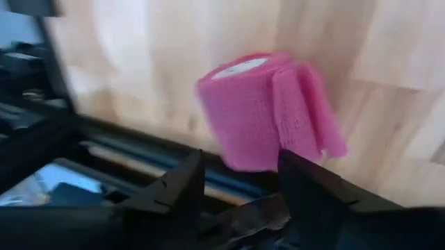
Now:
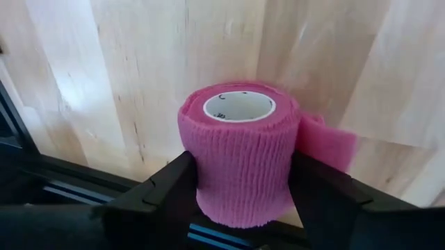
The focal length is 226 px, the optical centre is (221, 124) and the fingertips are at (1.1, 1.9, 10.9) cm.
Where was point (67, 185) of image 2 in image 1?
[107, 139]
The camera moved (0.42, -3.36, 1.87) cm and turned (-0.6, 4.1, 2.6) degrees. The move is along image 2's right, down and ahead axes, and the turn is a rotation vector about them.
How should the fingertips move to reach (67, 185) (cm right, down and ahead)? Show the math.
In image 1: (107, 139)
Lens distortion: small
Without the rotation = (107, 139) rotated by (0.6, -4.1, -2.6) degrees = (87, 143)
Disparity in y = 143 − 185 = -42 px
Pixels from centre = 143 − 124 = 19 px
Depth = (focal length × move down − pixels from centre × move ahead) / disparity = (226 × (-3.36) − 19 × 1.87) / (-42) = (-759.36 − 35.53) / (-42) = -794.89 / (-42) = 18.9 cm
Right of the camera ≈ -13.0 cm
Down from the camera ≈ 5.2 cm
Offset = (right, down, depth) − fingertips = (-13.0, 5.2, 18.9) − (1.1, 1.9, 10.9) = (-14.1, 3.3, 8.0) cm
Between the fingers? no
